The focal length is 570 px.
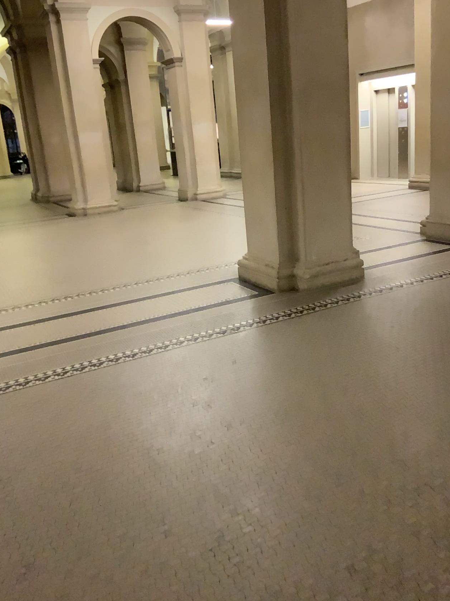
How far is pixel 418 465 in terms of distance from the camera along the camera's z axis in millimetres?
2564

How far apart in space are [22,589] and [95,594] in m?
0.28

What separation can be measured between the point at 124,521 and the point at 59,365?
1.91 meters

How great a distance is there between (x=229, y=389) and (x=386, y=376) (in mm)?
943

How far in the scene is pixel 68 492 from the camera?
261 cm

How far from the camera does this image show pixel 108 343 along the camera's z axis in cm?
443

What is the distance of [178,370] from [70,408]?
75 cm

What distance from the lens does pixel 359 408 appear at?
10.2ft

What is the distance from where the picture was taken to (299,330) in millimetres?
4358

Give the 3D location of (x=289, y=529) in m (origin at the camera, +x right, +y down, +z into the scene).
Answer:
(0.25, 0.88, 2.24)

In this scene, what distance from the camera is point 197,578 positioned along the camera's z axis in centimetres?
205

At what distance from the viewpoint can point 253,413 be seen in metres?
3.15

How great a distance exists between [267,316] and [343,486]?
237 cm

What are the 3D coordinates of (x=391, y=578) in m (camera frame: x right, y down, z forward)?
(0.56, 0.94, 1.96)

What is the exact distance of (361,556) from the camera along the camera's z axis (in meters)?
2.07

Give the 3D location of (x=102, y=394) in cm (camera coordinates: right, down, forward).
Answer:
(-75, 58, 355)

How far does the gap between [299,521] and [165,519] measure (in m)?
0.55

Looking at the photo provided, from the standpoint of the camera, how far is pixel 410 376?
11.2 feet
